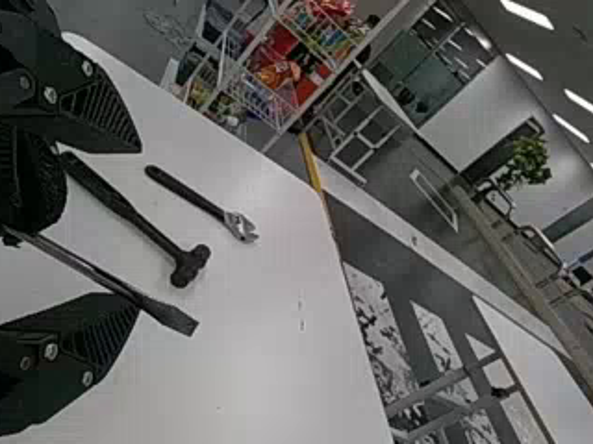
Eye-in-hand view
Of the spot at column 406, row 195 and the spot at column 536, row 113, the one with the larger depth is the spot at column 536, row 113.
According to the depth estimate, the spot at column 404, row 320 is 2.66 metres from the camera.
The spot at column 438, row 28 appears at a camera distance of 6.61 metres.
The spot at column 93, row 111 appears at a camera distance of 0.14 metres.
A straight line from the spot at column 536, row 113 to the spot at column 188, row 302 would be 8.17 metres long.
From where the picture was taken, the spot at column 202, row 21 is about 1.87 metres away.
